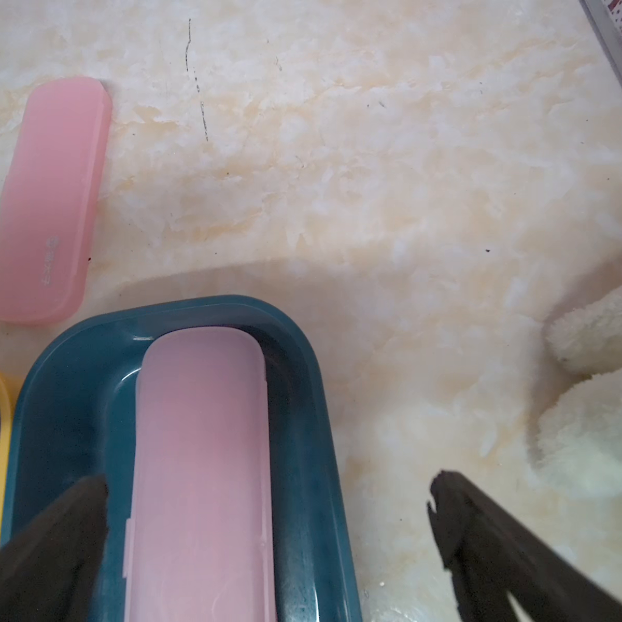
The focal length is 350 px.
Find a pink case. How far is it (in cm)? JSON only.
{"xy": [198, 538], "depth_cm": 19.0}
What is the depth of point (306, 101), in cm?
32.1
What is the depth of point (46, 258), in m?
0.278
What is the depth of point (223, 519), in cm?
19.2
